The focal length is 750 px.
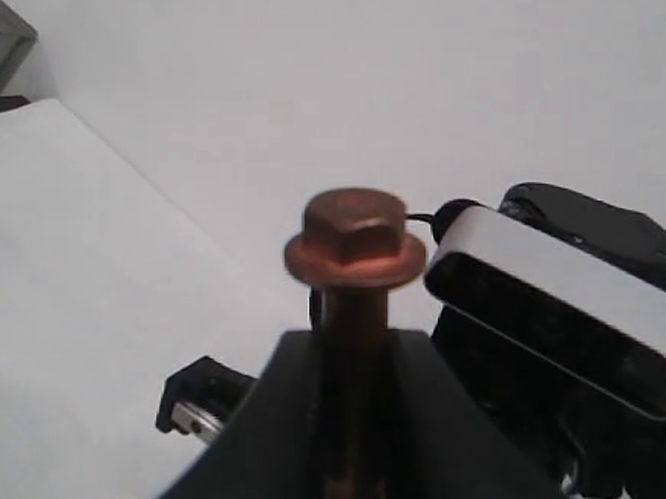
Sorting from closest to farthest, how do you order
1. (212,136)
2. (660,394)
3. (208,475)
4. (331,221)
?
(208,475) → (331,221) → (660,394) → (212,136)

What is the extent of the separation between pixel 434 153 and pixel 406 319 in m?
0.178

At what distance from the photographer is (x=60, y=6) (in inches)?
31.66

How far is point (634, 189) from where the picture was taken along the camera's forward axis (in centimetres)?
71.8

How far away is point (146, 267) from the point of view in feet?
2.300

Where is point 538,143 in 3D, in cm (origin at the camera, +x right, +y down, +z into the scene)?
(20.0, -10.3, 72.7)

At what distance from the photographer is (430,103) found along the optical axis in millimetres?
739

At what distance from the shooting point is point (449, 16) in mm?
715

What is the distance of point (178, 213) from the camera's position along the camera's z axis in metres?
0.830

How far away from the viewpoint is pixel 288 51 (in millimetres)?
758

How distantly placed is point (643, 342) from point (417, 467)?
0.492ft

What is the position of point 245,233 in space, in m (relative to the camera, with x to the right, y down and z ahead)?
(-0.094, -0.018, 0.818)

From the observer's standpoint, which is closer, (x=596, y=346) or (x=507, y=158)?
(x=596, y=346)

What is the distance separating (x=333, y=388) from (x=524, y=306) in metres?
0.126

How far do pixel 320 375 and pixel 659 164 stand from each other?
68.8 cm

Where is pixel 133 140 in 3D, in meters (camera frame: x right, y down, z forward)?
(-0.218, -0.120, 0.824)

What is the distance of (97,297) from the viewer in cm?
61.4

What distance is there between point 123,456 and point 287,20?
0.448m

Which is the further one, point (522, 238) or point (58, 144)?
point (58, 144)

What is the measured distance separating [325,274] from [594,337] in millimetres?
140

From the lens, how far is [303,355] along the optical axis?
0.346ft

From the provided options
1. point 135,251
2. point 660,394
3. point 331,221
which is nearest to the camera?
point 331,221

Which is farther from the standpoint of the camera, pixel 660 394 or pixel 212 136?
pixel 212 136
